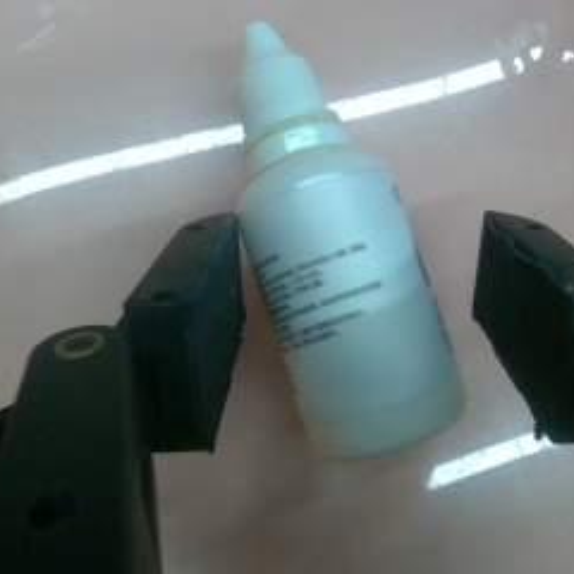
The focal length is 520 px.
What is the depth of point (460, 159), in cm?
12.1
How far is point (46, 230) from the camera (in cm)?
10.9
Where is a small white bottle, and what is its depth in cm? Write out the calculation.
Pixel: (340, 278)
Opposite edges: (252, 260), (402, 210)
Size in pixels = √((402 − 252)² + (260 − 210)²) = 158 px
Actual size ≈ 2.6 cm
Distance = focal length × actual size / size in pixels = 520 × 2.6 / 158 = 8.6 cm
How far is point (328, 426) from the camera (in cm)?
8.4
